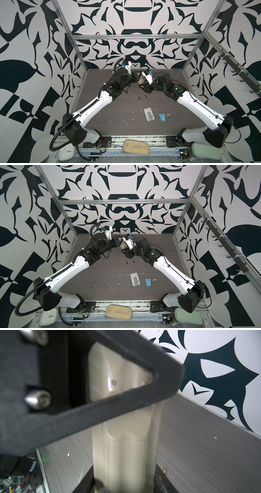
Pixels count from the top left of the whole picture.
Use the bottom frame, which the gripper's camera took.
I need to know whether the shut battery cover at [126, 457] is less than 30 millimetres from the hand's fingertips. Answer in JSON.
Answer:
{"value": false}
